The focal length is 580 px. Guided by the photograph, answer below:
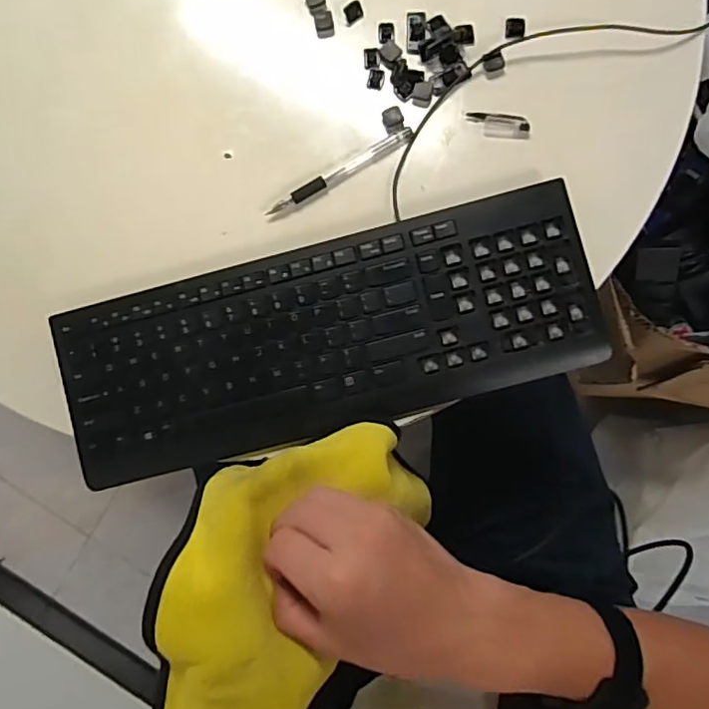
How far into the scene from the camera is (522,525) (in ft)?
2.02

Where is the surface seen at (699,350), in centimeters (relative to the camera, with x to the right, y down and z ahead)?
(39.6, -0.5, 67.7)

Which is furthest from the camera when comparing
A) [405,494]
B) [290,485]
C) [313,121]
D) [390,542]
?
[313,121]

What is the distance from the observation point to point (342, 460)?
1.323 ft

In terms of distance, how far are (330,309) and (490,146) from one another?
187 millimetres

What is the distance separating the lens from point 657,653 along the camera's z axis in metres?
0.40

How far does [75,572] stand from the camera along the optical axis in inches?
47.40

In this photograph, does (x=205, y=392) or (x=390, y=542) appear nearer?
(x=390, y=542)

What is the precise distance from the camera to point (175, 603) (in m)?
0.34

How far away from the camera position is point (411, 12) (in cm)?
48.2

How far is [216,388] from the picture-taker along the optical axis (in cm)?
45.4

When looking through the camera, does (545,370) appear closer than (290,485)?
No

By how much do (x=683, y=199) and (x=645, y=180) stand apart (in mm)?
304

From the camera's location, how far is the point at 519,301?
0.45 m

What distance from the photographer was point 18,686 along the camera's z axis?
91.3cm

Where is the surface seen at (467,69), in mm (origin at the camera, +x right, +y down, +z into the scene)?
(92, -235, 473)

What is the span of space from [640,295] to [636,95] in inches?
11.65

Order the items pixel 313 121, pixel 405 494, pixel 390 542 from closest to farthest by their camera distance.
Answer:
pixel 390 542
pixel 405 494
pixel 313 121

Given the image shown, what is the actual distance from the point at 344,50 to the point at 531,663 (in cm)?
47.0

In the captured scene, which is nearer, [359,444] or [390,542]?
[390,542]

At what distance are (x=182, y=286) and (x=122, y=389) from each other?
0.09 metres

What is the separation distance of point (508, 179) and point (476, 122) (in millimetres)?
55

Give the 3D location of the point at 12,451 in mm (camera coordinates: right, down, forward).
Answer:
(-692, 194, 1176)
